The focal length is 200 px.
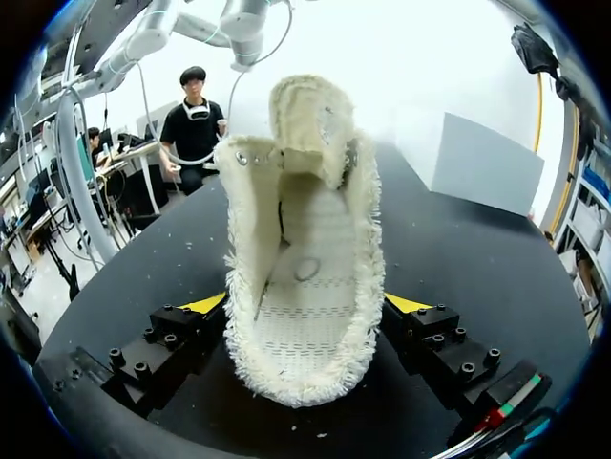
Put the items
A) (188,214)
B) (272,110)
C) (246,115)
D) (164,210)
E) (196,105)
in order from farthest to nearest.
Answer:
1. (164,210)
2. (246,115)
3. (196,105)
4. (188,214)
5. (272,110)

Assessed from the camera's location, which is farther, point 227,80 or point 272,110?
point 227,80

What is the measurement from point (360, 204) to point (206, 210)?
208 mm

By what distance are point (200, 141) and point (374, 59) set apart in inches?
50.71

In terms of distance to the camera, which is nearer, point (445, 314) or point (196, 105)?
point (445, 314)

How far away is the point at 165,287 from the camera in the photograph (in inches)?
5.25

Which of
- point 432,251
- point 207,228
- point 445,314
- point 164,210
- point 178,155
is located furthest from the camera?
point 164,210

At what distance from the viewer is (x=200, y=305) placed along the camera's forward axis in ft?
0.284

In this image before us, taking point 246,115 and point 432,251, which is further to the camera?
point 246,115

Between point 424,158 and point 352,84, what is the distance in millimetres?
971

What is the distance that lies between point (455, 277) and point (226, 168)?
200mm

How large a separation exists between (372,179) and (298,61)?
1530mm

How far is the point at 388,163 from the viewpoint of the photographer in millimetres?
412

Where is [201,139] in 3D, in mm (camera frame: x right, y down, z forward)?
(-744, -625, 1199)

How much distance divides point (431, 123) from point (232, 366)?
0.421 m

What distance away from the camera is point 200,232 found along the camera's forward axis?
197mm

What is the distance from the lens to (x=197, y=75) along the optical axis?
0.884m

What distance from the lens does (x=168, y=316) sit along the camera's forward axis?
6.4 cm

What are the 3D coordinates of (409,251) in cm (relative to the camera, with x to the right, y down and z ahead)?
(9.8, 2.3, 17.5)

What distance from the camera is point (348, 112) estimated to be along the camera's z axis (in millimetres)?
112

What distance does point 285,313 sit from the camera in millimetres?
114

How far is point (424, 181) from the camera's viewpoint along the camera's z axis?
0.327 metres

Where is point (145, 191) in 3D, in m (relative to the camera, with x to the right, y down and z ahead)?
(-1.520, -0.335, 1.438)
